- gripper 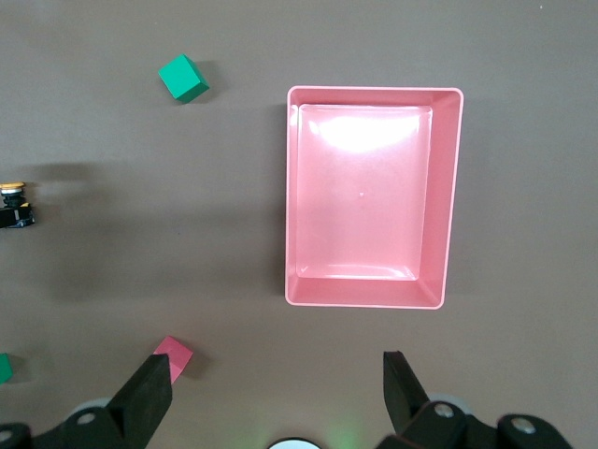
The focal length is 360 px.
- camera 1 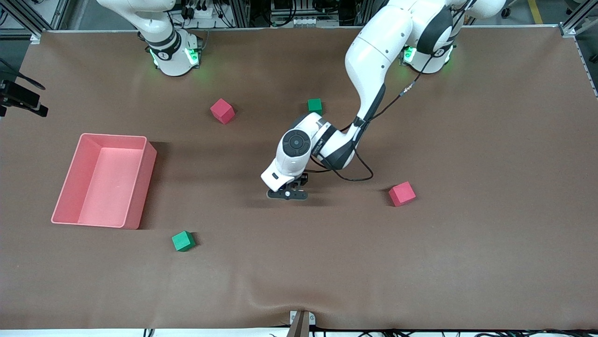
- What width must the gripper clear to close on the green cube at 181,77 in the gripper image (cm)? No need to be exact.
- ~5 cm
